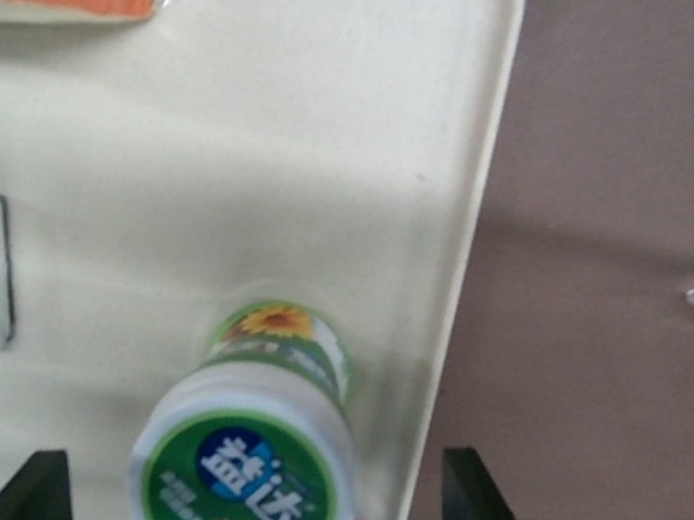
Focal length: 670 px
Find the tray and give the pixel. Answer: 314,74
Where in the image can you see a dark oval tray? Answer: The camera can't see the dark oval tray from here.
